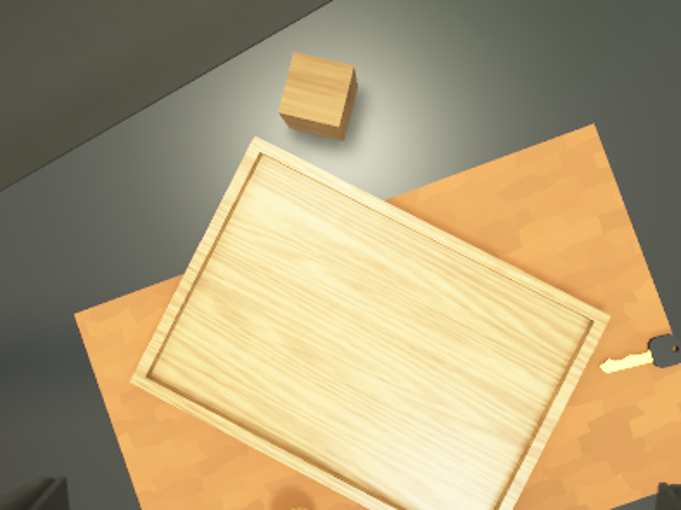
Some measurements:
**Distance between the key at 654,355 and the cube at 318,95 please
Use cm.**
26.0cm

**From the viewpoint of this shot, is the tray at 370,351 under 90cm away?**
yes

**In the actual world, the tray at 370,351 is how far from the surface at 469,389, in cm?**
6.7cm

